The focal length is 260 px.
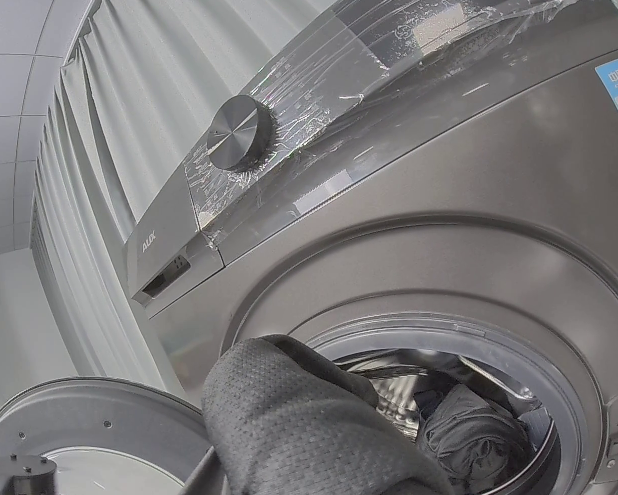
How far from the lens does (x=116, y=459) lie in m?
0.185

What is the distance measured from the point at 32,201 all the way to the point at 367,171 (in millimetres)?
4006

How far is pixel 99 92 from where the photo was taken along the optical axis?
1.158 m

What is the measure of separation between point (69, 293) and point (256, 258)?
96.20 inches

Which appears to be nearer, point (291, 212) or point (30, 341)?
point (291, 212)

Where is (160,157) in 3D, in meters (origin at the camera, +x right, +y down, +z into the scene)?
(-0.618, -0.414, 1.009)

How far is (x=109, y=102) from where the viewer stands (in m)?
1.122

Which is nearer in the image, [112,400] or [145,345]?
[112,400]

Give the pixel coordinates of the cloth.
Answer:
[307,453]

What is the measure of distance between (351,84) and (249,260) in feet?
0.500

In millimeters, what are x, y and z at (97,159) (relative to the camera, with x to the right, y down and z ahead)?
(-1122, -545, 1139)

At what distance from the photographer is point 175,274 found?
10.72 inches

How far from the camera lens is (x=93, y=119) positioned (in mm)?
1170

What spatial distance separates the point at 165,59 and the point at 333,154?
4.012 feet

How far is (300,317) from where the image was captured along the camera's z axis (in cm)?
22.2

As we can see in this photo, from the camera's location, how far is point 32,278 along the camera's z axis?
2579 mm

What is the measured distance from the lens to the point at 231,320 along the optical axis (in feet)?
0.817

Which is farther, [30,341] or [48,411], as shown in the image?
[30,341]
